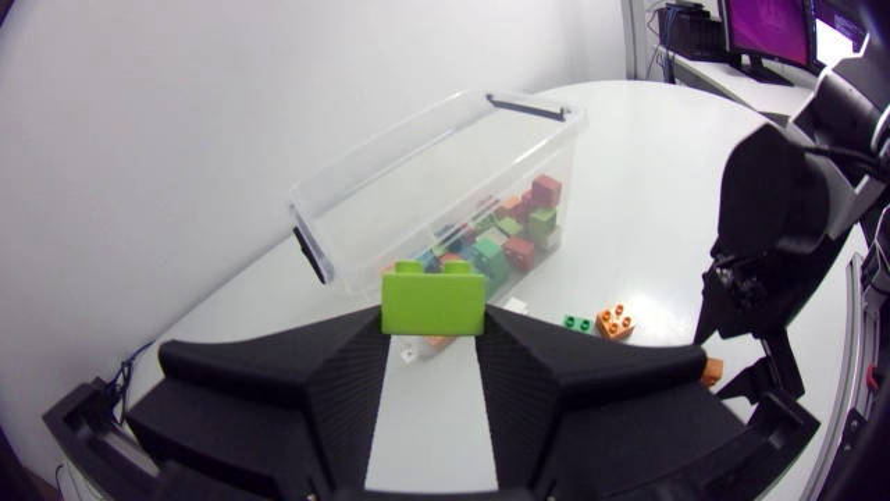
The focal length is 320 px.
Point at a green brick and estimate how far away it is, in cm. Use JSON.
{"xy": [434, 301], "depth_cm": 9.7}
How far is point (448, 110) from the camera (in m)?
0.386
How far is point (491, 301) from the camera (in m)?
0.341
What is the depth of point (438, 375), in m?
0.300
